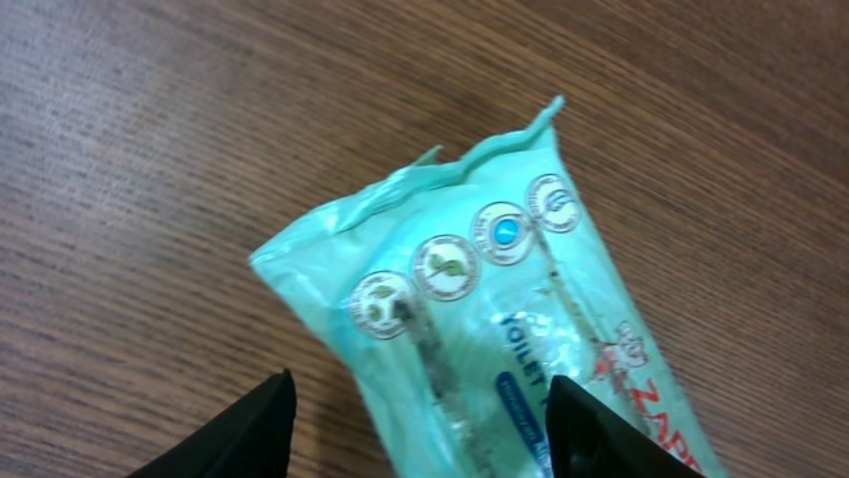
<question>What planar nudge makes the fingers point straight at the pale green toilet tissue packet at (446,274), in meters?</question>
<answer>right: 0.006 m, then up: 0.026 m</answer>
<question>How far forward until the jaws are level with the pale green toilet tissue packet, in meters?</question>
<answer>0.009 m</answer>
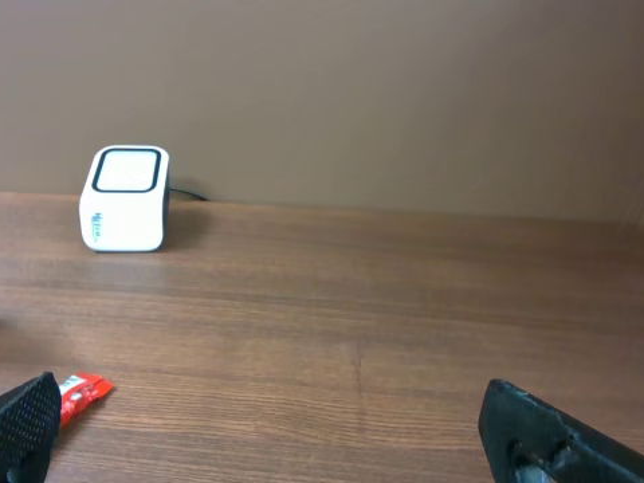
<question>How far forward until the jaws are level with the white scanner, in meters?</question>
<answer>0.381 m</answer>
